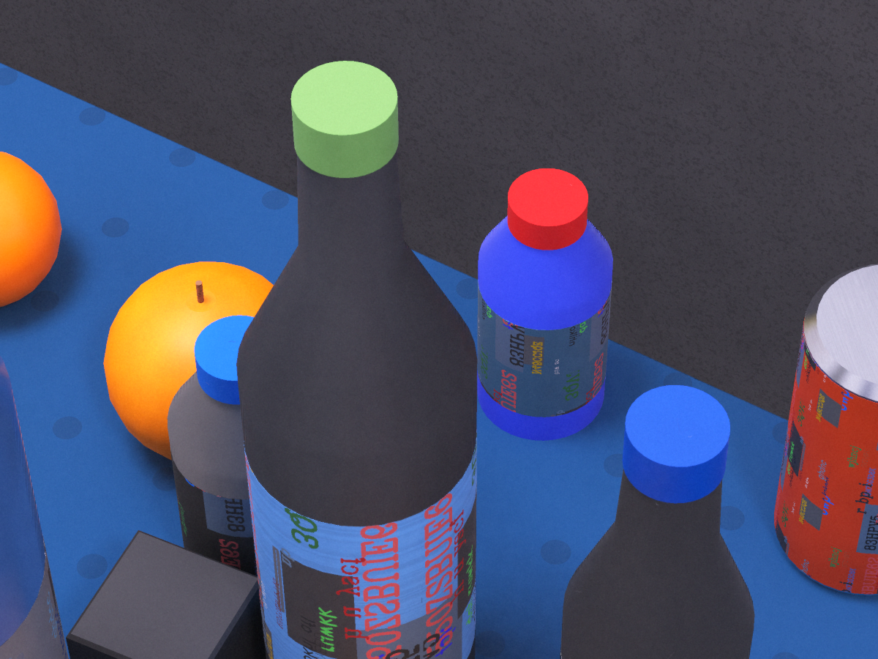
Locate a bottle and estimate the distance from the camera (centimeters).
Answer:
(543,310), 96.1 centimeters

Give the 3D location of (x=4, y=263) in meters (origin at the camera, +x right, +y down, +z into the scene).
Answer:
(-0.176, -0.026, 1.030)

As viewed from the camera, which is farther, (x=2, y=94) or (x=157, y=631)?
(x=2, y=94)

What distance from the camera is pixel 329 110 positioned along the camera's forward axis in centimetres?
71.5

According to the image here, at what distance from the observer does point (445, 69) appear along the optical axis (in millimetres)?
1414

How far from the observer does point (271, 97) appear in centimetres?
152.0

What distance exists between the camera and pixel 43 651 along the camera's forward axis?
80.1 cm

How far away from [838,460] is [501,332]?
144 mm

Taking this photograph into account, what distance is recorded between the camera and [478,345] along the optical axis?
1011 mm

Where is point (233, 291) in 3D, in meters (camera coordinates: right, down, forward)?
(-0.079, -0.014, 0.976)

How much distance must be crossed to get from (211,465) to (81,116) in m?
0.29

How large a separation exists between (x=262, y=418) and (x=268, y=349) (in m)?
0.02

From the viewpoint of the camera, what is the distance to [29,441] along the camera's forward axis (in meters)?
1.02

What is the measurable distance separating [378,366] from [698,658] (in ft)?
0.43

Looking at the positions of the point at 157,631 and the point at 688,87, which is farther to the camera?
the point at 688,87

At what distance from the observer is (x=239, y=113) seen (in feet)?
5.08

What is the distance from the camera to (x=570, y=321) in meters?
0.97

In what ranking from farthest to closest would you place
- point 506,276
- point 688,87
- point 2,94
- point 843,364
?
point 688,87 > point 2,94 > point 506,276 > point 843,364
